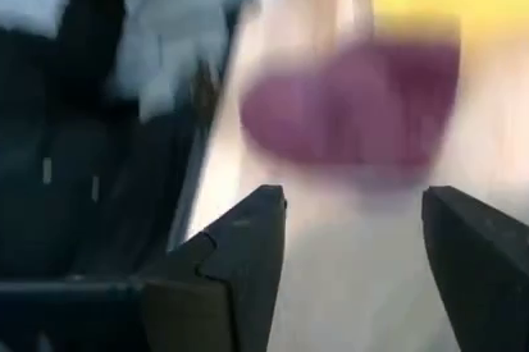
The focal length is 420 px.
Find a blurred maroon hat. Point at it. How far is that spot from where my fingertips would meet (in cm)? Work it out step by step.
Where the fingertips would meet: at (353, 193), depth ≈ 10.9 cm
Blurred maroon hat: at (350, 114), depth ≈ 31.7 cm
Forward = object depth - fingertip depth = 31.7 - 10.9 = 20.8 cm
Right of the fingertips ≈ 1.8 cm
Down from the fingertips ≈ -2.5 cm
Total distance = √(forward² + right² + down²) = √(20.8² + 1.8² + (-2.5)²) = 21.0 cm
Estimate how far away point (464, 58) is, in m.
0.391
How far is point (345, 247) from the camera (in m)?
0.327
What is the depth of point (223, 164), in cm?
43.1
